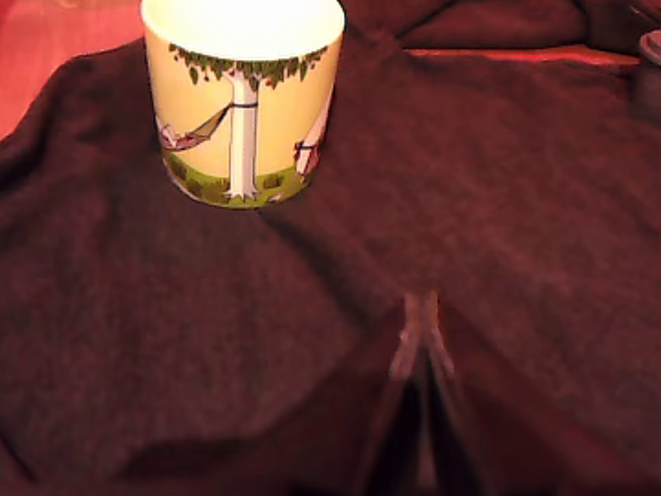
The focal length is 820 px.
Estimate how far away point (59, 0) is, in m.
0.496
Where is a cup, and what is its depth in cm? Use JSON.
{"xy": [260, 130], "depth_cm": 33.5}
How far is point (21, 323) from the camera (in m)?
0.287
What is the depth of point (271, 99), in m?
0.326
